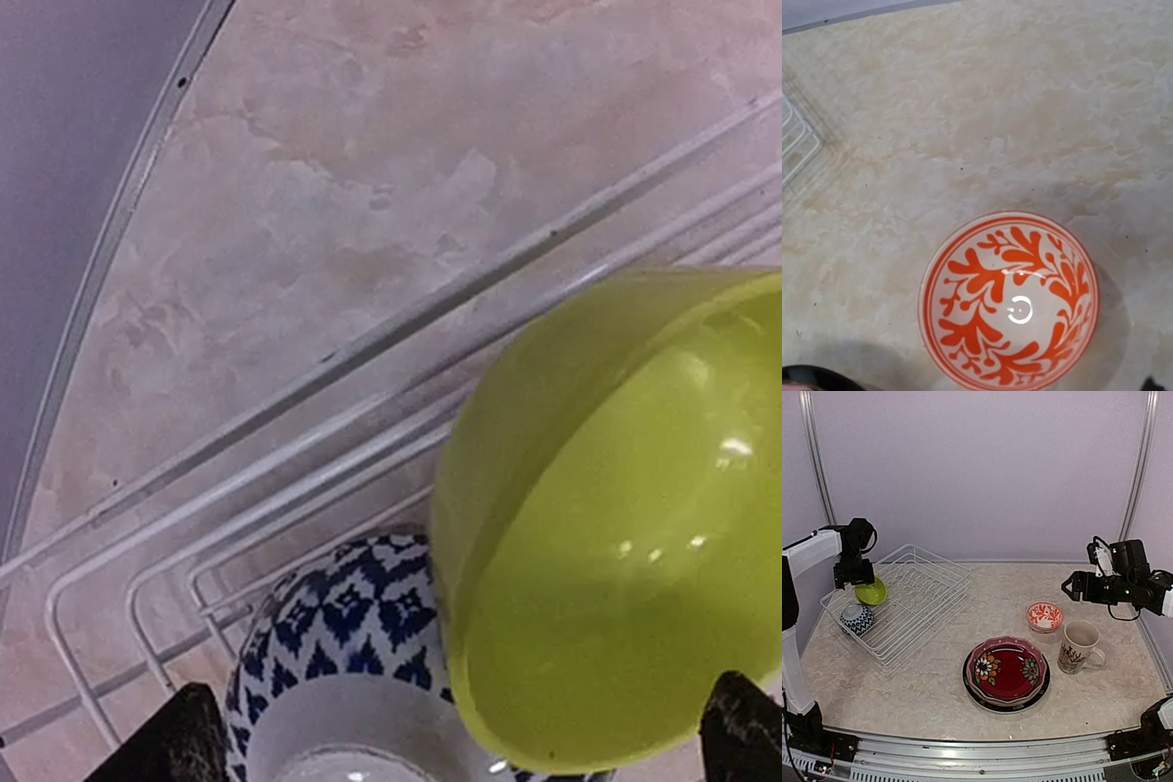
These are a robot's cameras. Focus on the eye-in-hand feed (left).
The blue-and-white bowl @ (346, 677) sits 6 cm from the gripper's fingertips.
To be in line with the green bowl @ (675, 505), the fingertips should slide 5 cm to the right.
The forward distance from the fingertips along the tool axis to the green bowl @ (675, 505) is 7 cm.
